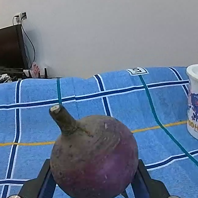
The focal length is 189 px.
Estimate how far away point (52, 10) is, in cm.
138.6
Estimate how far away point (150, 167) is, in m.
0.216
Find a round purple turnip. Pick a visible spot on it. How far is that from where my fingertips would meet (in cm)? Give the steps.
Where the fingertips would meet: at (94, 167), depth ≈ 12.9 cm
Round purple turnip: at (93, 157), depth ≈ 8.6 cm
Ahead = object depth − fingertip depth = 8.6 − 12.9 = -4.3 cm
Right of the fingertips ≈ -0.1 cm
Down from the fingertips ≈ -1.7 cm
Distance = √(ahead² + right² + down²) = √((-4.3)² + (-0.1)² + (-1.7)²) = 4.6 cm
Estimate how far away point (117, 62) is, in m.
1.321
